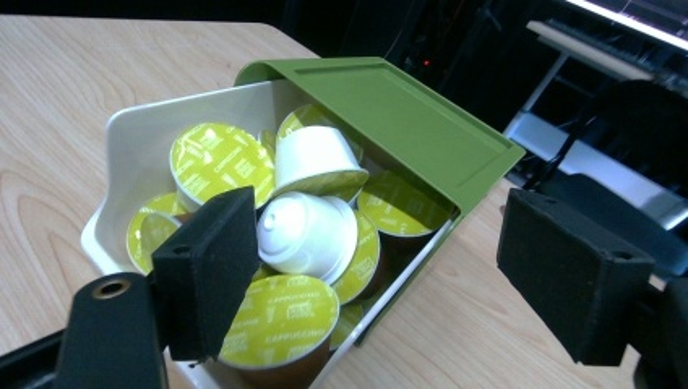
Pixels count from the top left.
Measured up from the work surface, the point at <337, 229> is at 0.09m.
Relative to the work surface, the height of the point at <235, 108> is 0.10m.
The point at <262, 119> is 0.09m above the work surface.
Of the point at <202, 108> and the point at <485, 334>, the point at <485, 334> is lower.
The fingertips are 0.14m off the work surface.
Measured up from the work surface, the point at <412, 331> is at 0.00m.
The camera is 0.21m above the work surface.
